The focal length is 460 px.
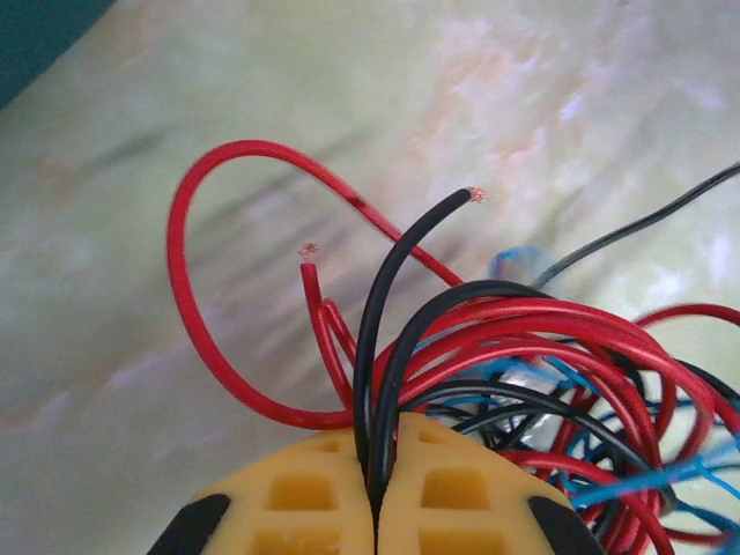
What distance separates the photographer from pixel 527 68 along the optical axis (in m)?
0.17

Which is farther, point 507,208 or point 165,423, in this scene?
point 507,208

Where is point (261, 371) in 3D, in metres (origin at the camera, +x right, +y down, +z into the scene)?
(-0.031, 0.027, 0.131)

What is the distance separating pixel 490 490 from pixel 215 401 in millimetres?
86

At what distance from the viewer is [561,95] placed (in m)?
0.18

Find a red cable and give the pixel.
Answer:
(185, 289)

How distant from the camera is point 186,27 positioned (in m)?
0.14

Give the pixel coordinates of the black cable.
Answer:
(377, 293)

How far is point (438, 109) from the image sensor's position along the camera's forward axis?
0.523ft

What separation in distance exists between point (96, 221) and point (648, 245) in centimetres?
19.2

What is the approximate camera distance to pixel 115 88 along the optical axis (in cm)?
13.0

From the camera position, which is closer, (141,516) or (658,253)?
(141,516)

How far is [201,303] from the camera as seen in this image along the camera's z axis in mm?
129

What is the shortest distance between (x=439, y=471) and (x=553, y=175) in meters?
0.13

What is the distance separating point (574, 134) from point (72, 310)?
179mm

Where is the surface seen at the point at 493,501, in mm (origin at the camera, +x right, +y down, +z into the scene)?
(17, 31, 63)

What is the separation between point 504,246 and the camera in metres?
0.16

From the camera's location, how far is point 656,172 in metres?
0.18

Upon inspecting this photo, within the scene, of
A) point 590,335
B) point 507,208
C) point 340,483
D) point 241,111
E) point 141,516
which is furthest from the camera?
point 507,208
